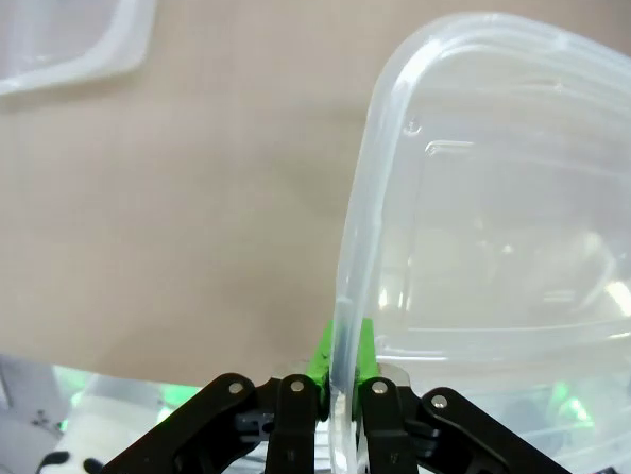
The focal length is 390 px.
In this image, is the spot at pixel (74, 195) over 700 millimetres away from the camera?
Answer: No.
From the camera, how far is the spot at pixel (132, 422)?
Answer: 416 millimetres from the camera.
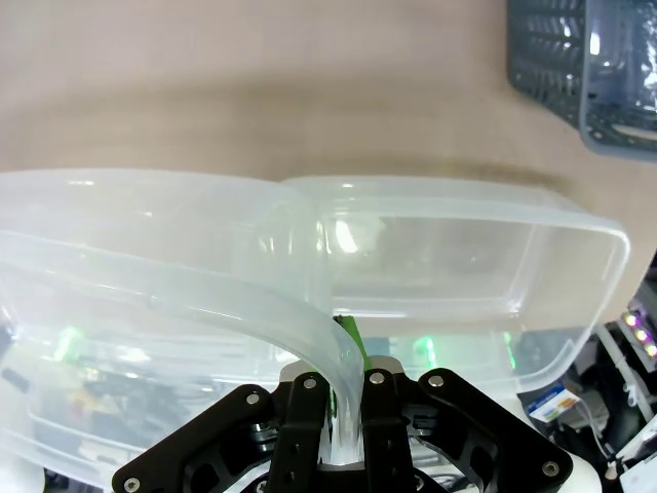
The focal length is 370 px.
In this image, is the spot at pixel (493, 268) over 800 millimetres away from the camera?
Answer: No.
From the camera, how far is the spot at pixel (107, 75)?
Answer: 254 millimetres from the camera.
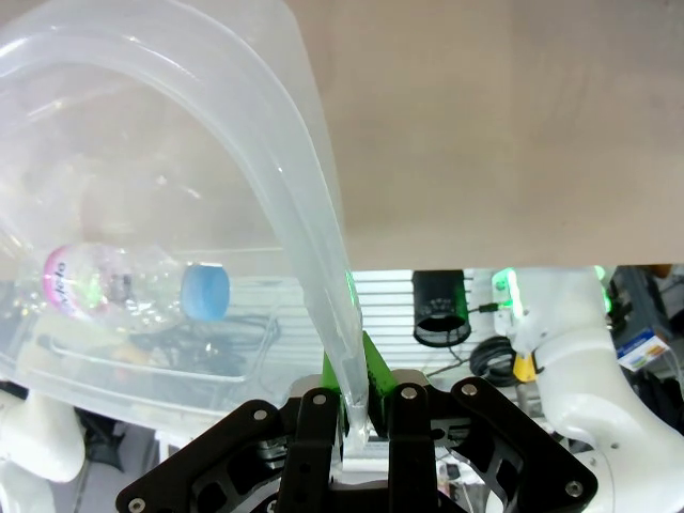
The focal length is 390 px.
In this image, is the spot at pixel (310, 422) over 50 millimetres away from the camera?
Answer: Yes.
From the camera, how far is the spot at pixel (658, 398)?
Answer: 1615 millimetres from the camera.
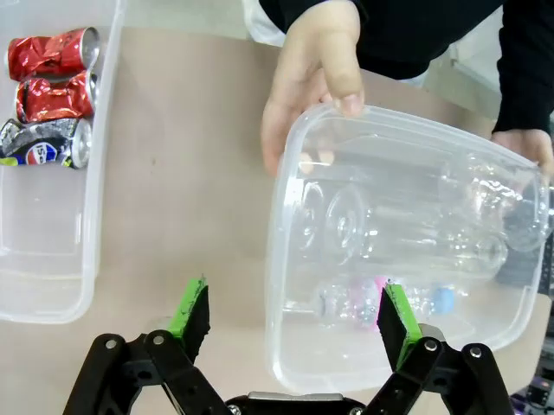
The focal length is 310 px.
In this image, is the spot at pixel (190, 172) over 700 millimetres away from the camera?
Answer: No.
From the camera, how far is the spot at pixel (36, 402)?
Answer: 272 millimetres from the camera.
